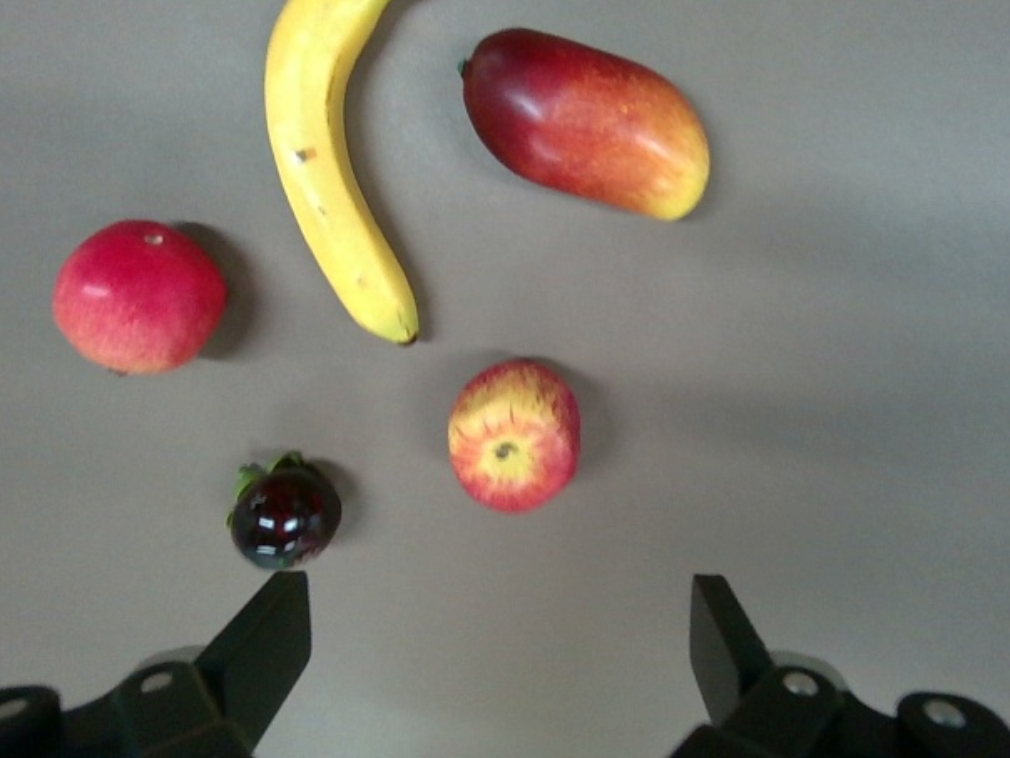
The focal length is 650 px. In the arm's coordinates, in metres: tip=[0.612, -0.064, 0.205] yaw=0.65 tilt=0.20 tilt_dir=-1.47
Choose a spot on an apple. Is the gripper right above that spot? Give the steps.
Apple: at (514, 437)
Where the gripper would land: (552, 408)
Offset right in the image: about -0.018 m
Offset up in the image: about -0.011 m
Image right, in the arm's axes = (cos(yaw), sin(yaw)) = (cos(0.65), sin(0.65)) = (0.796, 0.605)
Image up, in the arm's axes = (-sin(yaw), cos(yaw)) = (-0.605, 0.796)
Move = offset right * image right + offset up * image up = -0.018 * (0.796, 0.605) + (-0.011) * (-0.605, 0.796) = (-0.008, -0.020) m
New position = tip + move = (0.612, -0.064) + (-0.008, -0.020) = (0.604, -0.084) m
Distance to move = sqrt((-0.008)^2 + (-0.020)^2) = 0.022 m
Lined up (within 0.02 m)? 0.022 >= 0.02, so no
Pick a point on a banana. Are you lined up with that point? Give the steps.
Banana: at (318, 114)
Where the gripper would land: (552, 408)
Offset right in the image: about -0.111 m
Offset up in the image: about 0.141 m
Image right, in the arm's axes = (cos(yaw), sin(yaw)) = (cos(0.65), sin(0.65)) = (0.796, 0.605)
Image up, in the arm's axes = (-sin(yaw), cos(yaw)) = (-0.605, 0.796)
Move = offset right * image right + offset up * image up = -0.111 * (0.796, 0.605) + 0.141 * (-0.605, 0.796) = (-0.174, 0.045) m
New position = tip + move = (0.612, -0.064) + (-0.174, 0.045) = (0.438, -0.019) m
Distance to move = sqrt((-0.174)^2 + 0.045^2) = 0.180 m
Lined up (within 0.02 m)? 0.180 >= 0.02, so no
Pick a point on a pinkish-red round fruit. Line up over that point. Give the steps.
Pinkish-red round fruit: at (141, 295)
Where the gripper would land: (552, 408)
Offset right in the image: about -0.197 m
Offset up in the image: about 0.059 m
Image right, in the arm's axes = (cos(yaw), sin(yaw)) = (cos(0.65), sin(0.65)) = (0.796, 0.605)
Image up, in the arm's axes = (-sin(yaw), cos(yaw)) = (-0.605, 0.796)
Move = offset right * image right + offset up * image up = -0.197 * (0.796, 0.605) + 0.059 * (-0.605, 0.796) = (-0.193, -0.072) m
New position = tip + move = (0.612, -0.064) + (-0.193, -0.072) = (0.419, -0.136) m
Distance to move = sqrt((-0.193)^2 + (-0.072)^2) = 0.206 m
Already lined up (within 0.02 m)? 0.206 >= 0.02, so no
